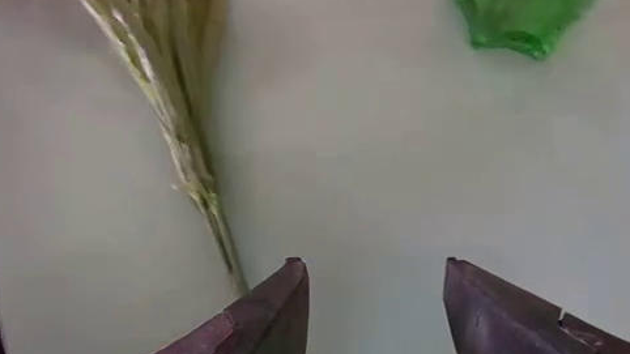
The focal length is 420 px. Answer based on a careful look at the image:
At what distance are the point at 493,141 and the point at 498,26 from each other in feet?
0.169

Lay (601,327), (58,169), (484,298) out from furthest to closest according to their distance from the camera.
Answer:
(58,169) > (601,327) > (484,298)

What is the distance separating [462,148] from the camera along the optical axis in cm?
18.5

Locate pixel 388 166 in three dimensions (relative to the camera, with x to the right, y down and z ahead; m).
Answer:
(0.032, -0.004, 0.185)

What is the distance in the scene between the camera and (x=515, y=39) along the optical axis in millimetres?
188

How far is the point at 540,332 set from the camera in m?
0.063

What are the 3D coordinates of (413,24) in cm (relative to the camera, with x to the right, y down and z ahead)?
(4.7, -7.2, 20.2)

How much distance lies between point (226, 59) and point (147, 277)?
104 mm

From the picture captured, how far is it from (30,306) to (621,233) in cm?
24.8

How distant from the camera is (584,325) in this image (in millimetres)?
66

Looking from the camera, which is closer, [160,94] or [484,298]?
[484,298]

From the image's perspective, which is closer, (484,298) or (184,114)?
(484,298)

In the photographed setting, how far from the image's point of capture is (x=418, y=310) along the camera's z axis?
0.168 metres

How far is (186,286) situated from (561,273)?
6.14 inches

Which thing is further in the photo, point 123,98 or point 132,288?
point 123,98

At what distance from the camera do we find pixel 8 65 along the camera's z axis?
0.673 ft

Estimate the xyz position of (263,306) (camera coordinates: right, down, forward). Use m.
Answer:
(-0.009, 0.024, 0.076)

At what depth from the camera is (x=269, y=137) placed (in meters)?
0.192

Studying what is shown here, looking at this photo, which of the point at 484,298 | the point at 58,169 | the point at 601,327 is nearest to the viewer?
the point at 484,298

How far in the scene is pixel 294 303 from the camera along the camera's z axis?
0.274 feet

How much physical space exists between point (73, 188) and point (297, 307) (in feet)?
0.479

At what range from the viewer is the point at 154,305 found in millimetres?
175

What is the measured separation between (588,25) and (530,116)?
0.056 meters
